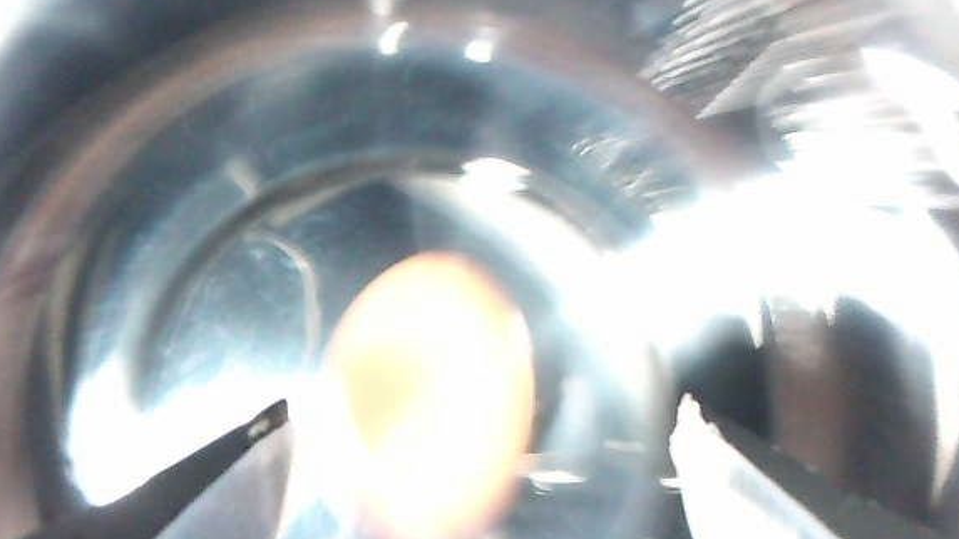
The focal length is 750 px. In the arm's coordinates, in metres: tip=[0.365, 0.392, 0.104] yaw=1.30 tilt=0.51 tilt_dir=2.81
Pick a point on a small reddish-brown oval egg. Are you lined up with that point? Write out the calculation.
Small reddish-brown oval egg: pixel (429, 400)
Going straight down, the gripper lands at: (476, 402)
Offset right in the image: about -0.013 m
Offset up in the image: about 0.001 m
Image right, in the arm's axes = (cos(yaw), sin(yaw)) = (cos(1.30), sin(1.30)) = (0.267, 0.964)
Image up, in the arm's axes = (-sin(yaw), cos(yaw)) = (-0.964, 0.267)
Move = offset right * image right + offset up * image up = -0.013 * (0.267, 0.964) + 0.001 * (-0.964, 0.267) = (-0.004, -0.012) m
Goal = tip + move = (0.365, 0.392) + (-0.004, -0.012) = (0.361, 0.380) m
Length of the move = sqrt((-0.004)^2 + (-0.012)^2) = 0.013 m
Lined up (within 0.02 m)? 0.013 < 0.02, so yes
